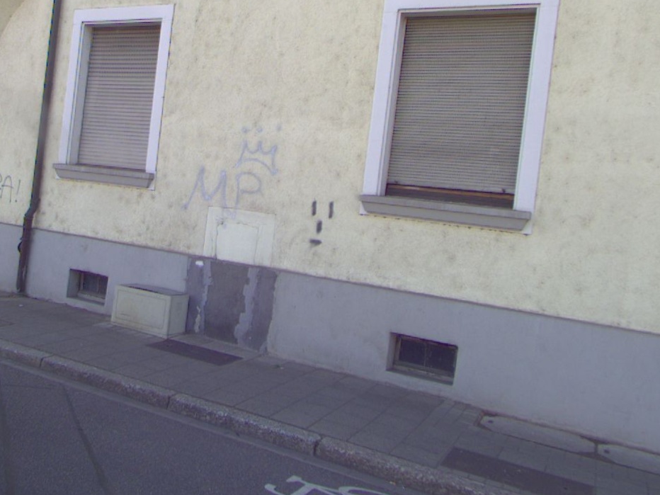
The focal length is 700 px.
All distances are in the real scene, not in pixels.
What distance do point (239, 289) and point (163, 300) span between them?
0.81 m

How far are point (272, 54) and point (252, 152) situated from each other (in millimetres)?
1020

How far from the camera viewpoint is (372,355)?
6876mm

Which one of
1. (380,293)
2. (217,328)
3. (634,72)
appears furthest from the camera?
(217,328)

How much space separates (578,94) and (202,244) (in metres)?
3.89

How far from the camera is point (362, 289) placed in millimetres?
6953

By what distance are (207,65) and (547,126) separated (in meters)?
3.52

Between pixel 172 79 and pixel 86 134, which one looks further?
pixel 86 134

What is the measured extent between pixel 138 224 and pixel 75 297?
134 cm

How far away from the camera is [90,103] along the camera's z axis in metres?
8.40

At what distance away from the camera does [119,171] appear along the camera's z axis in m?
8.12

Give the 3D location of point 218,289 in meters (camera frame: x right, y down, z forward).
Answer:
(-1.21, 0.44, 7.49)

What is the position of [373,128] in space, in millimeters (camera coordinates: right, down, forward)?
(408, -1121, 6982)

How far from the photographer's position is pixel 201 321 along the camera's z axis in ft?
24.8

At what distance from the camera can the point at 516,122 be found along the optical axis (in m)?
6.71

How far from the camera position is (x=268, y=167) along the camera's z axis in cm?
735

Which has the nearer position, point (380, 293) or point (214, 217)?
point (380, 293)

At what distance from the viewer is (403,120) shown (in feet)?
23.2

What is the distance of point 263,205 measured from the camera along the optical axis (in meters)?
7.41

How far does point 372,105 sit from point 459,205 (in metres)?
1.24

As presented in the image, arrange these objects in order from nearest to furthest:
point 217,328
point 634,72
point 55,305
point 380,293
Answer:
point 634,72 < point 380,293 < point 217,328 < point 55,305

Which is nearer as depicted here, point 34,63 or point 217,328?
point 217,328

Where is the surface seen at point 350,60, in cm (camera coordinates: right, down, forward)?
(19, -180, 708)
